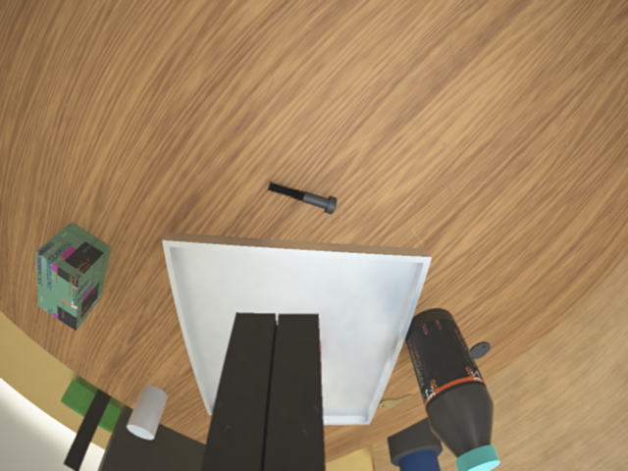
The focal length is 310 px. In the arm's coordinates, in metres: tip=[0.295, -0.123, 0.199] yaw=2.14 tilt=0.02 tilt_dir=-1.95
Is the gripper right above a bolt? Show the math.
Bolt: pixel (305, 197)
Going straight down, the gripper lands at: (295, 195)
Offset right in the picture ~ 0.007 m
Offset up in the picture ~ 0.002 m
Picture right, in the arm's axes = (cos(yaw), sin(yaw)) = (cos(2.14), sin(2.14)) = (-0.539, 0.842)
Picture up, in the arm's axes = (-sin(yaw), cos(yaw)) = (-0.842, -0.539)
Move = offset right * picture right + offset up * picture up = 0.007 * (-0.539, 0.842) + 0.002 * (-0.842, -0.539) = (-0.005, 0.005) m
Goal = tip + move = (0.295, -0.123) + (-0.005, 0.005) = (0.290, -0.118) m
Distance to move = sqrt((-0.005)**2 + 0.005**2) = 0.007 m
Lined up (within 0.02 m)? 0.007 < 0.02, so yes
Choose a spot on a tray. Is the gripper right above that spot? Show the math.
Tray: pixel (329, 287)
Going straight down, the gripper lands at: (295, 195)
Offset right in the picture ~ 0.026 m
Offset up in the picture ~ -0.078 m
Picture right, in the arm's axes = (cos(yaw), sin(yaw)) = (cos(2.14), sin(2.14)) = (-0.539, 0.842)
Picture up, in the arm's axes = (-sin(yaw), cos(yaw)) = (-0.842, -0.539)
Move = offset right * picture right + offset up * picture up = 0.026 * (-0.539, 0.842) + (-0.078) * (-0.842, -0.539) = (0.052, 0.064) m
Goal = tip + move = (0.295, -0.123) + (0.052, 0.064) = (0.347, -0.059) m
Distance to move = sqrt(0.052**2 + 0.064**2) = 0.082 m
Lined up (within 0.02 m)? 0.082 >= 0.02, so no
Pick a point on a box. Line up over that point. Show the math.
Box: pixel (71, 274)
Going straight down, the gripper lands at: (295, 195)
Offset right in the picture ~ -0.173 m
Offset up in the picture ~ -0.039 m
Picture right, in the arm's axes = (cos(yaw), sin(yaw)) = (cos(2.14), sin(2.14)) = (-0.539, 0.842)
Picture up, in the arm's axes = (-sin(yaw), cos(yaw)) = (-0.842, -0.539)
Move = offset right * picture right + offset up * picture up = -0.173 * (-0.539, 0.842) + (-0.039) * (-0.842, -0.539) = (0.126, -0.125) m
Goal = tip + move = (0.295, -0.123) + (0.126, -0.125) = (0.421, -0.248) m
Distance to move = sqrt(0.126**2 + (-0.125)**2) = 0.177 m
Already lined up (within 0.02 m)? 0.177 >= 0.02, so no
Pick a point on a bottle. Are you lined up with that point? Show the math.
Bottle: pixel (452, 390)
Going straight down, the gripper lands at: (295, 195)
Offset right in the picture ~ 0.114 m
Offset up in the picture ~ -0.110 m
Picture right, in the arm's axes = (cos(yaw), sin(yaw)) = (cos(2.14), sin(2.14)) = (-0.539, 0.842)
Picture up, in the arm's axes = (-sin(yaw), cos(yaw)) = (-0.842, -0.539)
Move = offset right * picture right + offset up * picture up = 0.114 * (-0.539, 0.842) + (-0.110) * (-0.842, -0.539) = (0.031, 0.155) m
Goal = tip + move = (0.295, -0.123) + (0.031, 0.155) = (0.326, 0.032) m
Distance to move = sqrt(0.031**2 + 0.155**2) = 0.158 m
Lined up (within 0.02 m)? 0.158 >= 0.02, so no
